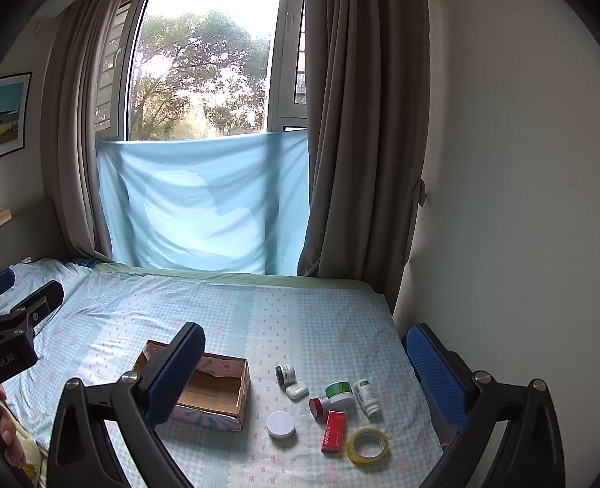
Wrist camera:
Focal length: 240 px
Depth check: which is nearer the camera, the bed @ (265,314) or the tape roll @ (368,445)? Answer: the tape roll
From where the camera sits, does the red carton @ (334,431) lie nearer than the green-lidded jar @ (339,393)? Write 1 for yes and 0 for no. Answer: 1
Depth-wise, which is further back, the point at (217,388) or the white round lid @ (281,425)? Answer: the point at (217,388)
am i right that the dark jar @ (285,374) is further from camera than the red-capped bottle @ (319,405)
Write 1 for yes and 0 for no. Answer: 1
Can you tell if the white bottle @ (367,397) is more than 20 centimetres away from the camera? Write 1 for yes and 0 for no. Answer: 1
